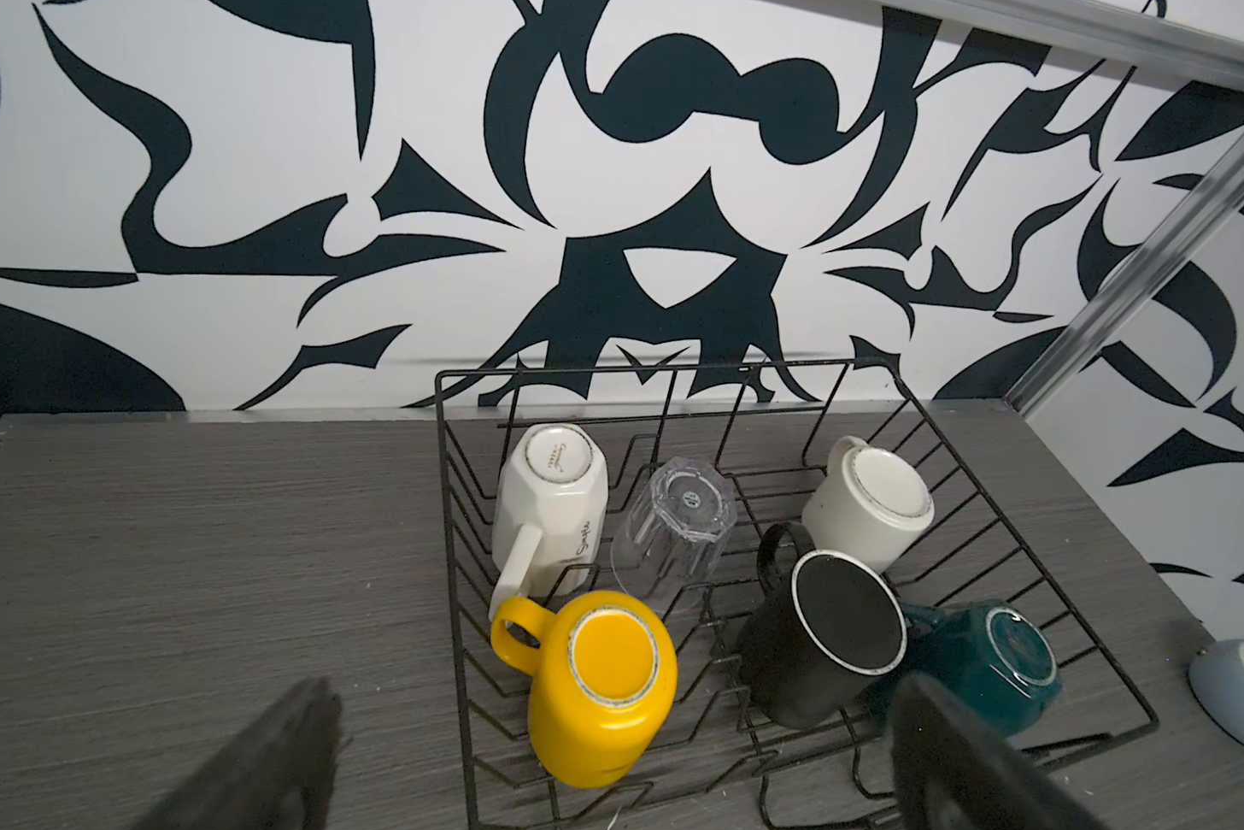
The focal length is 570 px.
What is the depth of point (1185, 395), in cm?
67.9
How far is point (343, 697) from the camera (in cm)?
38.5
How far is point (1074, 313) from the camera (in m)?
0.759
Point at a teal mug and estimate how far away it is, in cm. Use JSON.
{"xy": [977, 646], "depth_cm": 36.6}
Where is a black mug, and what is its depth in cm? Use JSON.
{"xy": [824, 638], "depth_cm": 35.6}
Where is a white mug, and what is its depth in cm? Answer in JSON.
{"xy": [550, 485], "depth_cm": 36.9}
